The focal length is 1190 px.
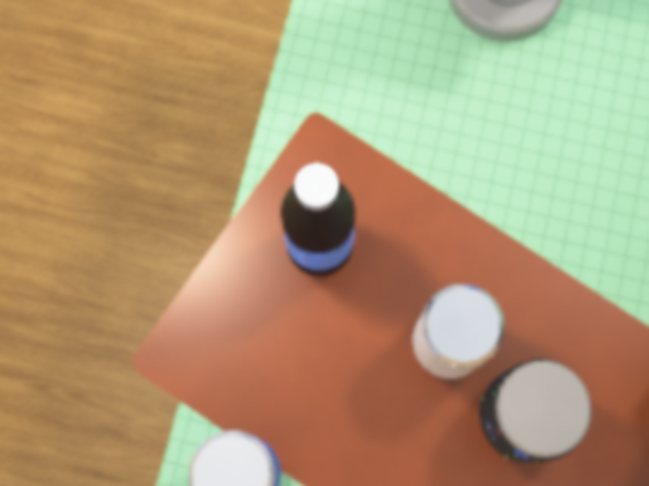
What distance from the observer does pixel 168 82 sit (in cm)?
180.1

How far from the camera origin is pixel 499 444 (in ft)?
3.263

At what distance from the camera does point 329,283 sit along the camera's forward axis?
108.2 centimetres

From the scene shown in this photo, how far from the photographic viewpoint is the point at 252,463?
934mm

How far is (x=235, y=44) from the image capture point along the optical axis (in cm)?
181.2

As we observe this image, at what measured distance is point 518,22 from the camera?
3.584 ft

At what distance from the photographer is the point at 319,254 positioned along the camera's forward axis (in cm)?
97.4

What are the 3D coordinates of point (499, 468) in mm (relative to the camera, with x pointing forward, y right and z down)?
(1050, 154, 196)

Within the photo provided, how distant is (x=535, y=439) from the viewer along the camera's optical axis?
3.111 ft

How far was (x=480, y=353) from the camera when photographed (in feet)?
3.108
